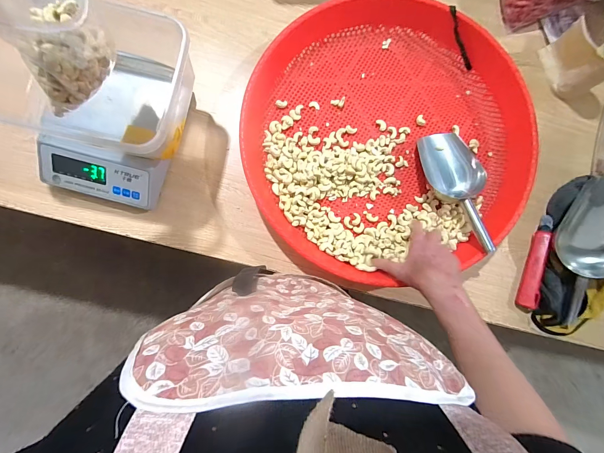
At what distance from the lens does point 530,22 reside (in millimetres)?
581

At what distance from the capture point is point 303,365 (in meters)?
0.187

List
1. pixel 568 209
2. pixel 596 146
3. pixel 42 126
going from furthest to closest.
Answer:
pixel 596 146, pixel 568 209, pixel 42 126

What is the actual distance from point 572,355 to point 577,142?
3.739 ft

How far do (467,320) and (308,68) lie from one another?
0.496 m

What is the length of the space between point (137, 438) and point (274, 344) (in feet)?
0.276

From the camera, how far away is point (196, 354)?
18.8cm

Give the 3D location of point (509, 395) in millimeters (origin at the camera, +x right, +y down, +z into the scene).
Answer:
(227, 184, 324)

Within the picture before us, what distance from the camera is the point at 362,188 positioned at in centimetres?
53.9

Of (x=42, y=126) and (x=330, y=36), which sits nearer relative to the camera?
(x=42, y=126)

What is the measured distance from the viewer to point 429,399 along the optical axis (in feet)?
0.594

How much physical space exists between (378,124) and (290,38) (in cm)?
21.5

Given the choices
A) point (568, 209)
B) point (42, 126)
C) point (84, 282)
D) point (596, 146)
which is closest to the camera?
point (42, 126)

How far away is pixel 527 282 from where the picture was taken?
0.542 m

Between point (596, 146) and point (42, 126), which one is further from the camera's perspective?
point (596, 146)

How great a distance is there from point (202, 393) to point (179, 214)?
416 millimetres

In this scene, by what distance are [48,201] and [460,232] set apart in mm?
728

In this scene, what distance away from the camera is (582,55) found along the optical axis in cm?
52.0

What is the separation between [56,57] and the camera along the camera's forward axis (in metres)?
0.280

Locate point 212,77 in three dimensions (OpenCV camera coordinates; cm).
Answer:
(-16.5, -27.4, 53.9)

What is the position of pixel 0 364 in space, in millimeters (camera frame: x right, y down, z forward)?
(-1186, 543, 1157)

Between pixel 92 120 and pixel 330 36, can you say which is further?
pixel 330 36

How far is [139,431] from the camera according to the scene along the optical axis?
0.482ft
